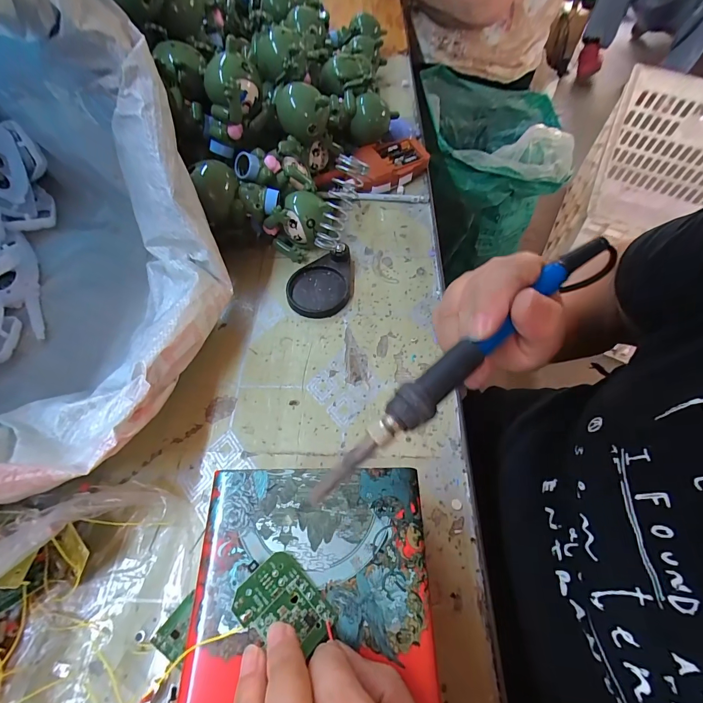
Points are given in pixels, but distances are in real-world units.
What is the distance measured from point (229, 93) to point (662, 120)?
5.107 feet

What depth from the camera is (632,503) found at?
201 millimetres

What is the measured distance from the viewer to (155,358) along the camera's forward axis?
0.276 metres

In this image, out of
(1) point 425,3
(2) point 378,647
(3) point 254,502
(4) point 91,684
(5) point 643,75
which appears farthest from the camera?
(5) point 643,75

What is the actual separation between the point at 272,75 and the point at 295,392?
1.209 ft

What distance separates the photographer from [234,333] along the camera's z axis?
36.9 cm

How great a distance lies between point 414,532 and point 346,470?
0.058 meters

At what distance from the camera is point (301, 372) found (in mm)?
345

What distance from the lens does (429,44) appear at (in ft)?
2.823

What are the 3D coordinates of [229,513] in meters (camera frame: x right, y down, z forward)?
(-0.067, 0.088, 0.198)

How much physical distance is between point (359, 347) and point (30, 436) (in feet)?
0.861

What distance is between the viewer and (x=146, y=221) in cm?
31.6

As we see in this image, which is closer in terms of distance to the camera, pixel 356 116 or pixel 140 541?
pixel 140 541

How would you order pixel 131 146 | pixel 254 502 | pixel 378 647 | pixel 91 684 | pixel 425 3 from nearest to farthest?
pixel 378 647, pixel 254 502, pixel 91 684, pixel 131 146, pixel 425 3

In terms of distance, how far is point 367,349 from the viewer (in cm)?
35.8

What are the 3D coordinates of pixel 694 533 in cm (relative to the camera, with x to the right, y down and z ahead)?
(16.7, 8.9, 17.7)

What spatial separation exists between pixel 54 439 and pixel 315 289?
25.5 cm

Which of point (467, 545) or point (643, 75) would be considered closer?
point (467, 545)

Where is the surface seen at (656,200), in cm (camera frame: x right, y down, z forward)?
(117.3, -58.0, 139.8)

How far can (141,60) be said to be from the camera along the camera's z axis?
26.3cm

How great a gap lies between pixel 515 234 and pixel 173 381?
864 mm

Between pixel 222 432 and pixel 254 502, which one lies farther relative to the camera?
pixel 222 432

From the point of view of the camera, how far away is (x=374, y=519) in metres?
0.196
